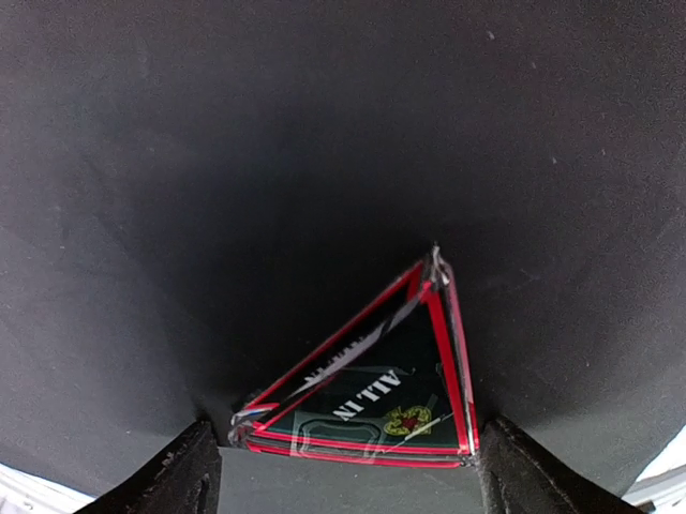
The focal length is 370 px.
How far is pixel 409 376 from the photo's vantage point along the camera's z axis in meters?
0.075

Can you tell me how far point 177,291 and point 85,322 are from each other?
0.105 ft

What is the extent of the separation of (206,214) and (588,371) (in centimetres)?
10.6

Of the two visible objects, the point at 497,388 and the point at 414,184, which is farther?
the point at 497,388

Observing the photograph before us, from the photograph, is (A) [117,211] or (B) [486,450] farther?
(B) [486,450]

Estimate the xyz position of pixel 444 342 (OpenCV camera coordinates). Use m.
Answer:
(0.020, 0.018, 0.071)

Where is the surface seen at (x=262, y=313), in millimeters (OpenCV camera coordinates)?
(-17, 12, 72)

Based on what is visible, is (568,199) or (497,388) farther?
(497,388)

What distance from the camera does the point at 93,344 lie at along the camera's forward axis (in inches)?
3.05

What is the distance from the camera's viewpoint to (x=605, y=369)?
0.086 meters

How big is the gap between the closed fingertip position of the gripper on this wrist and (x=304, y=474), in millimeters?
25

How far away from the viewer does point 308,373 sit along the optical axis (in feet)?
0.253

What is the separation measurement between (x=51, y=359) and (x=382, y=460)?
10.1 centimetres

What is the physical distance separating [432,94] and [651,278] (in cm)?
7.5

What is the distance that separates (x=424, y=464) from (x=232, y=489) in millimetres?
73

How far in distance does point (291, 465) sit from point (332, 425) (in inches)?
1.26

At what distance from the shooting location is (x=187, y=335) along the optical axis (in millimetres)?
75

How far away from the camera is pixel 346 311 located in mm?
71

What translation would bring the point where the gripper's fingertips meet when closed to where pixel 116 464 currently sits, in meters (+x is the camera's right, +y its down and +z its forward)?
(-0.093, 0.032, 0.016)

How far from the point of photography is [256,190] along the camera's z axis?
6.0 cm

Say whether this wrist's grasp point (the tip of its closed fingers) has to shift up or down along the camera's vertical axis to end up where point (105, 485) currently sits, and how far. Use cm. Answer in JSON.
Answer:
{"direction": "down", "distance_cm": 5.7}

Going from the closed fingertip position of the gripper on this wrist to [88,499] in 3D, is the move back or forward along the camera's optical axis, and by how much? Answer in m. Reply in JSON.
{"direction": "forward", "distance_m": 0.044}

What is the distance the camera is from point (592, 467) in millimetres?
120

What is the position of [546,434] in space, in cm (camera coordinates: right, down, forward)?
(6.8, 6.1, 10.0)

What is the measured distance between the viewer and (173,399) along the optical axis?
0.284 feet
